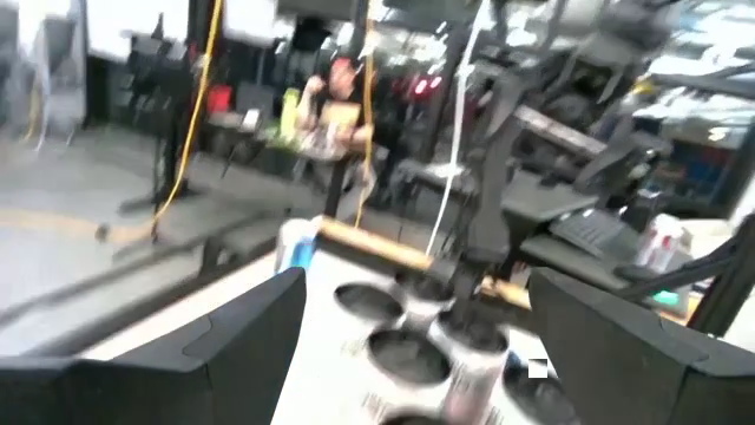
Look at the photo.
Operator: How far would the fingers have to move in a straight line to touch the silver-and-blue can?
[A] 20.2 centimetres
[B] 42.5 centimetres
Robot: [B] 42.5 centimetres
